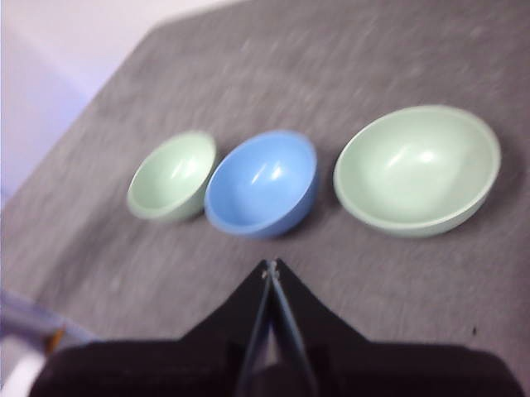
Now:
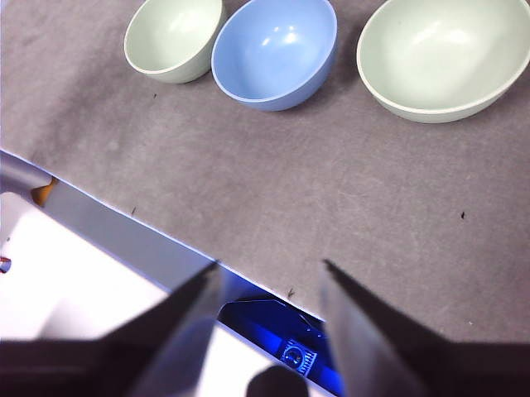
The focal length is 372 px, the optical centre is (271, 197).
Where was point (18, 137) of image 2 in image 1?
[25, 285]
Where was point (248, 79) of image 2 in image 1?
[243, 210]
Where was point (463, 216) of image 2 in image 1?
[475, 332]
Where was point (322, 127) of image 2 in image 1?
[316, 249]
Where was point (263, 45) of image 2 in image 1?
[253, 180]
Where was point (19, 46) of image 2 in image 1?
[39, 200]
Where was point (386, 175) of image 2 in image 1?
[386, 293]
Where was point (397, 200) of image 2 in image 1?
[402, 319]
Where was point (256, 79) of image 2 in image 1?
[250, 210]
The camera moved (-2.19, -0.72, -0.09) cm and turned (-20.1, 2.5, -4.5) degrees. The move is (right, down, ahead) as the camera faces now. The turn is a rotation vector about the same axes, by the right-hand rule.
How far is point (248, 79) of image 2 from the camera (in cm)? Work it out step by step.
Same point in image 1: (243, 210)
Lens distortion: small
Without the rotation = (243, 210) rotated by (20.1, -2.5, 4.5) degrees = (229, 72)
Parallax in x = 229 - 248 = -19 px
Pixels from centre = 229 - 271 = -42 px
Depth = (focal length * move right - pixels from centre * move ahead) / parallax = (372 * (-2.19) - (-42) * (-0.09)) / (-19) = (-814.68 - 3.78) / (-19) = -818.46 / (-19) = 43.1 cm
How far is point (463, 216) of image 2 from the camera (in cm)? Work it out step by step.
Same point in image 1: (475, 332)
Lens distortion: small
Without the rotation = (475, 332) rotated by (20.1, -2.5, 4.5) degrees = (437, 208)
Parallax in x = 437 - 463 = -26 px
Pixels from centre = 437 - 271 = 166 px
Depth = (focal length * move right - pixels from centre * move ahead) / parallax = (372 * (-2.19) - 166 * (-0.09)) / (-26) = (-814.68 - (-14.94)) / (-26) = -799.74 / (-26) = 30.8 cm
